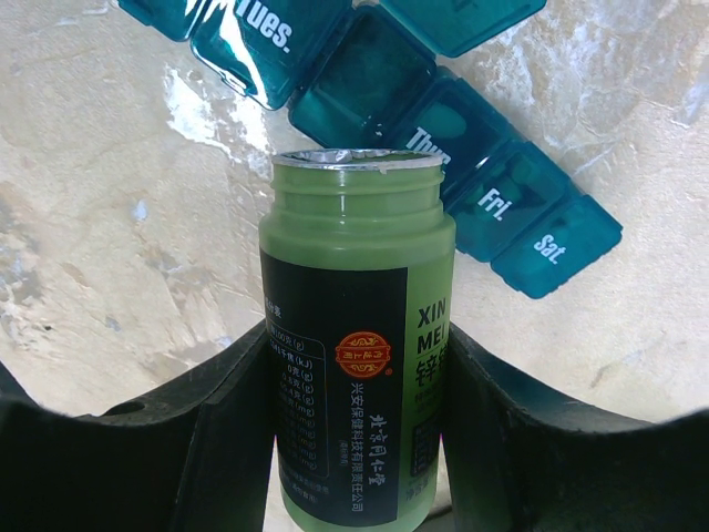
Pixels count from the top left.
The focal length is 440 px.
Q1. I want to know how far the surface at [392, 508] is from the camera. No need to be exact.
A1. 12 cm, roughly.

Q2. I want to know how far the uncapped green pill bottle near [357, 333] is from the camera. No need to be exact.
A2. 10 cm, roughly.

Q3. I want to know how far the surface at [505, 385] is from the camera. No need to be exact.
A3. 9 cm, roughly.

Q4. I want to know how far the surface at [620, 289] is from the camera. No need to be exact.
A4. 19 cm, roughly.

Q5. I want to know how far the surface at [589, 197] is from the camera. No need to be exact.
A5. 14 cm, roughly.

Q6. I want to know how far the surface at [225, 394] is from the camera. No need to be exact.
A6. 8 cm, roughly.

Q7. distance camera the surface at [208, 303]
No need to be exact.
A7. I'd estimate 20 cm.

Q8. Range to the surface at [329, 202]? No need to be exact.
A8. Roughly 9 cm.

